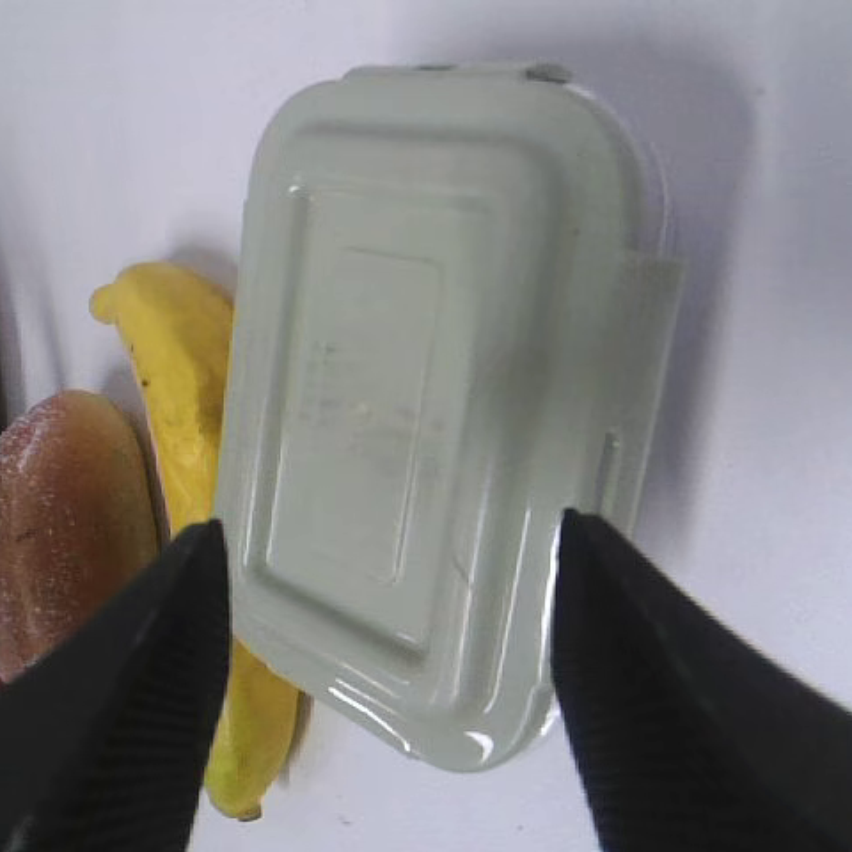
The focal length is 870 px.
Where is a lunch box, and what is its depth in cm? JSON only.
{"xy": [428, 393], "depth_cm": 17.6}
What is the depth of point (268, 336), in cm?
20.5
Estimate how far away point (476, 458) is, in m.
0.170
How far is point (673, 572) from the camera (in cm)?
20.9
